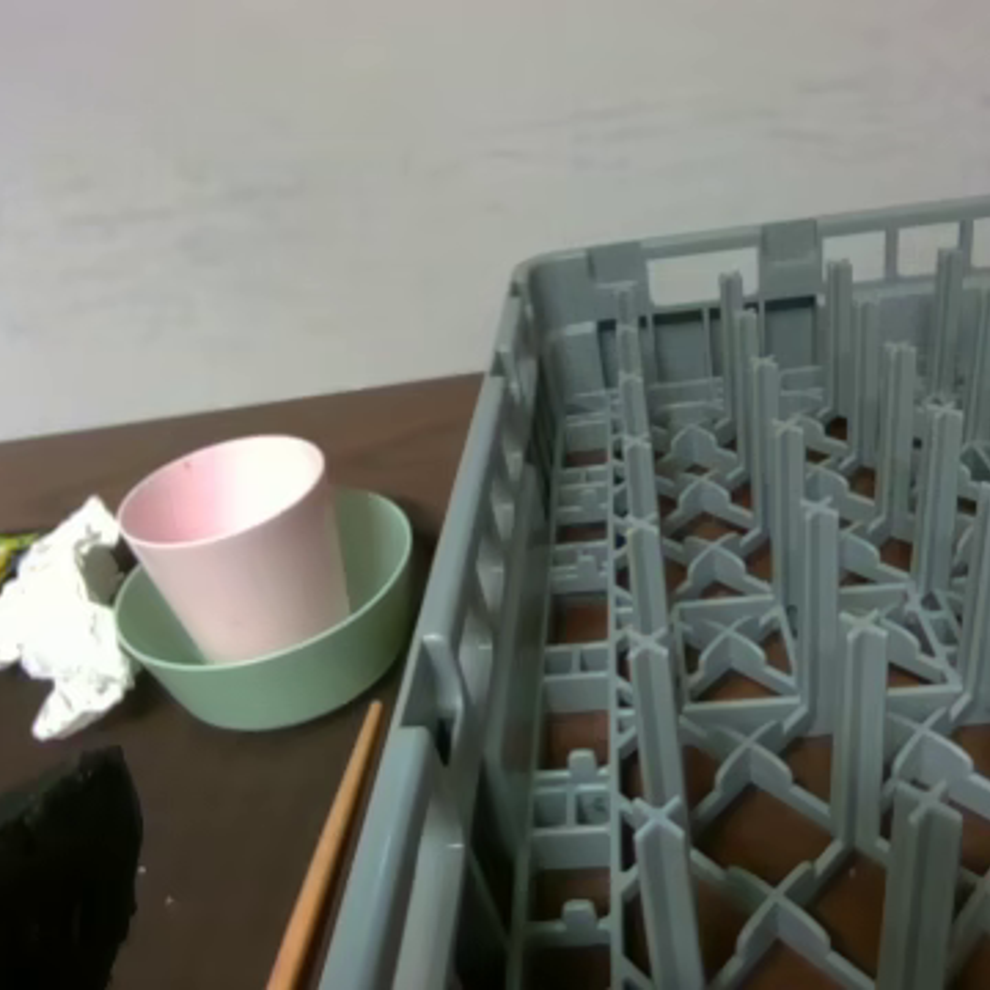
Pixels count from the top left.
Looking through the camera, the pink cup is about 32 cm away.
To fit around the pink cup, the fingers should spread 7 cm.
